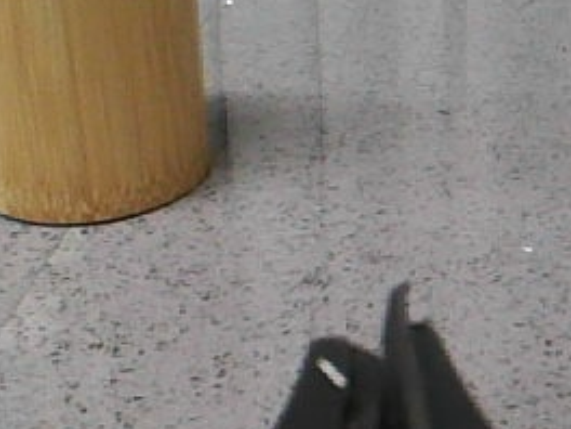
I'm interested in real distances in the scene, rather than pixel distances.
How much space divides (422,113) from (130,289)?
0.16 meters

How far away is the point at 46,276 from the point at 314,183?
98 mm

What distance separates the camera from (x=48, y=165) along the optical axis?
347 mm

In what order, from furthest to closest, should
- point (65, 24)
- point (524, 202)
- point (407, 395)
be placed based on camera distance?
1. point (524, 202)
2. point (65, 24)
3. point (407, 395)

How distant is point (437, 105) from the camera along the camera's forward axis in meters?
0.43

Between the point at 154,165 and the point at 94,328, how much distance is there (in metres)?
0.07

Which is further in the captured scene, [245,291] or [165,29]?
[165,29]

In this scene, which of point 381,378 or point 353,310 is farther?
point 353,310

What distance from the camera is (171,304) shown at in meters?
0.31

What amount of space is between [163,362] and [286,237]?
0.233ft

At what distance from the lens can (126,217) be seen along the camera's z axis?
0.36m

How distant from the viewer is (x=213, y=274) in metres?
0.32

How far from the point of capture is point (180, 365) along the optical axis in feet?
0.94

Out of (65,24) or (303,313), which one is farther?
(65,24)

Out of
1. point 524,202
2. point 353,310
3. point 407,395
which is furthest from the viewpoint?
point 524,202

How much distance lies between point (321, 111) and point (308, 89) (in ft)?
0.09

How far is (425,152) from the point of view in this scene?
39.1 centimetres

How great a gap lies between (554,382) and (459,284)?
0.05m

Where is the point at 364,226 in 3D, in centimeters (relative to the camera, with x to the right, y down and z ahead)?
(2.5, 0.4, 34.4)

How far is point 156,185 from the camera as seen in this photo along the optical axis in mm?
360

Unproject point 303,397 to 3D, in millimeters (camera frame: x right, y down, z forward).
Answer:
(2, 16, 99)

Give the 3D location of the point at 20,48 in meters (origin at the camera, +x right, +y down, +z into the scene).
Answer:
(-0.081, -0.051, 0.330)

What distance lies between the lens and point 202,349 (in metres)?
0.29
